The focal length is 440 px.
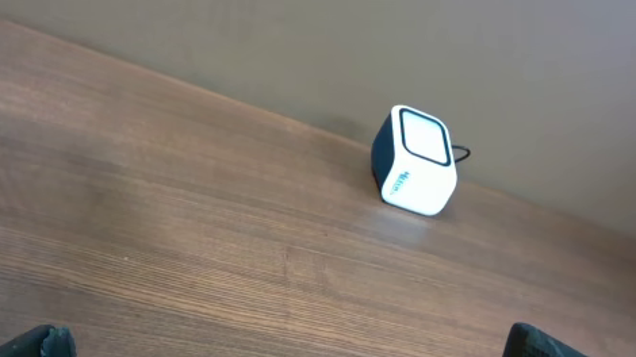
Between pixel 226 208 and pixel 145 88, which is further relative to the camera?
pixel 145 88

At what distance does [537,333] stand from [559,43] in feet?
2.149

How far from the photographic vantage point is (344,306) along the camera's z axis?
14.61 inches

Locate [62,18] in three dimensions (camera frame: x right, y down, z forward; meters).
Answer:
(-0.331, -0.208, 0.549)

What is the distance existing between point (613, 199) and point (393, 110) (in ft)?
1.593

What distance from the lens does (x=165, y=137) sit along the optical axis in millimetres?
465

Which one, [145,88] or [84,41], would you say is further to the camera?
[84,41]

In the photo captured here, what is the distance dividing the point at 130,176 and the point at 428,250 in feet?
1.068

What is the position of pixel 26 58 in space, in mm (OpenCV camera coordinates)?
(-329, -135, 473)

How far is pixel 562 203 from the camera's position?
0.793 meters

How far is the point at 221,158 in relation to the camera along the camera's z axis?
0.476m

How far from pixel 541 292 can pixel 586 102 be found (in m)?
0.323

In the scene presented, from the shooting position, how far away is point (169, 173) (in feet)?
1.365

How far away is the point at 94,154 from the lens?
0.391 meters

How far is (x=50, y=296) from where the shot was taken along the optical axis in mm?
261

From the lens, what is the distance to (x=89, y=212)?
0.332m

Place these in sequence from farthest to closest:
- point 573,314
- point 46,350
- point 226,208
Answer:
point 573,314, point 226,208, point 46,350

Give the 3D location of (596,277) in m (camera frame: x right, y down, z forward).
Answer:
(0.389, 0.140, 0.637)

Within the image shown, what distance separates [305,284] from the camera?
1.221 feet

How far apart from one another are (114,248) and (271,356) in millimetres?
140

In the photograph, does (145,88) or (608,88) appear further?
(608,88)

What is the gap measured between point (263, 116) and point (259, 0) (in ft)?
0.490

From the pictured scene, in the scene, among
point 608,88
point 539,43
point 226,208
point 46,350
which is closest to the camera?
point 46,350
